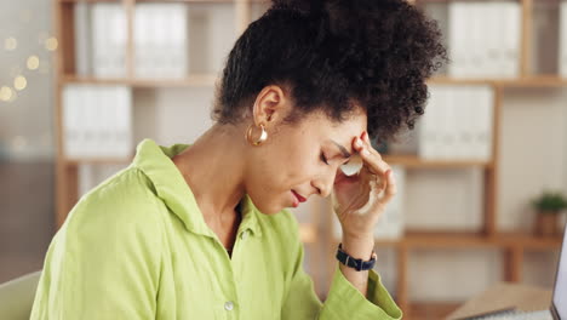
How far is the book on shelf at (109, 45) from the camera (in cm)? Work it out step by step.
Edges: (109, 3), (109, 77)
Physical span ≈ 36.1 cm
Apparent span = 77 − 3 = 74 px
Focal length ≈ 710 px
Depth = focal length × physical span / apparent span = 710 × 36.1 / 74 = 346.4 cm
